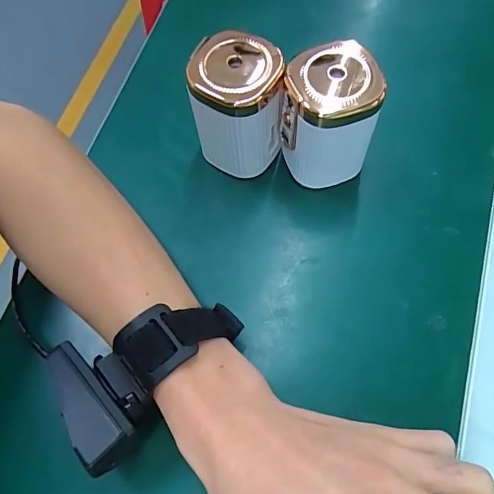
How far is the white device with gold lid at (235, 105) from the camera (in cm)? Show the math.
Endpoints: (235, 30), (235, 177)
Physical span ~ 9.9 cm
Apparent span = 177 - 30 = 147 px
Focal length ~ 420 px
Depth = focal length * physical span / apparent span = 420 * 9.9 / 147 = 28.3 cm
